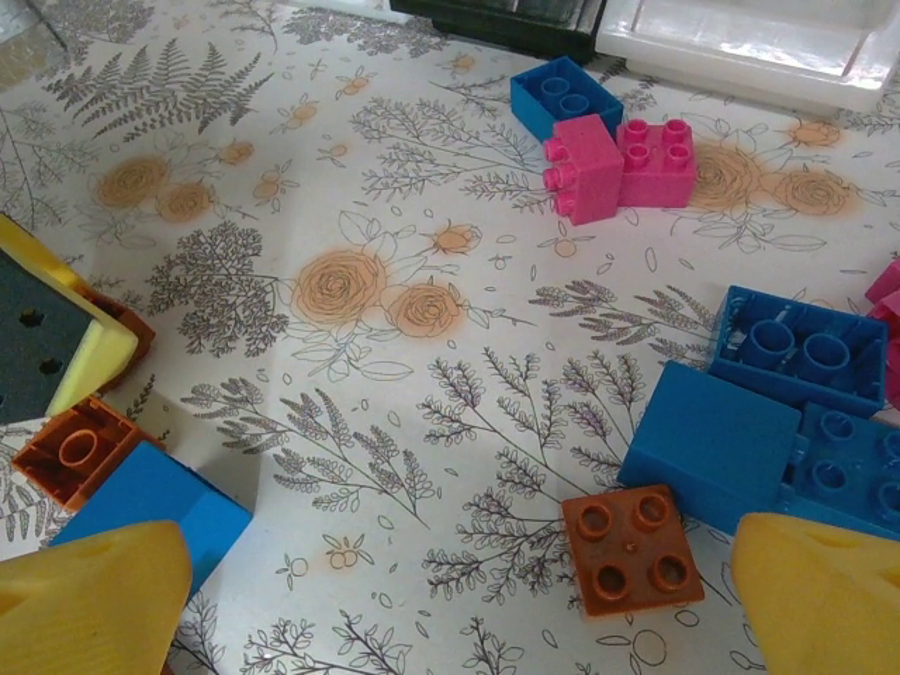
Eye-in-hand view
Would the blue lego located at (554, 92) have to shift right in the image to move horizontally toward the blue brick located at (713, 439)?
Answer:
yes
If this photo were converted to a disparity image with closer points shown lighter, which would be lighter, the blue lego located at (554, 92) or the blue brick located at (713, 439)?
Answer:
the blue brick
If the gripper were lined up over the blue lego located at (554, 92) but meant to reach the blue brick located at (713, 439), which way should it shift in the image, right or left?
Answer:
right
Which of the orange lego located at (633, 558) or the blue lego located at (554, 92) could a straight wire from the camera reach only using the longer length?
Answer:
the blue lego
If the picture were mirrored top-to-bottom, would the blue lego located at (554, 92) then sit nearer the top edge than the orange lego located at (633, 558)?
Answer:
no
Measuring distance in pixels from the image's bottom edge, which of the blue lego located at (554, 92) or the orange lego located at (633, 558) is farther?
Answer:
the blue lego
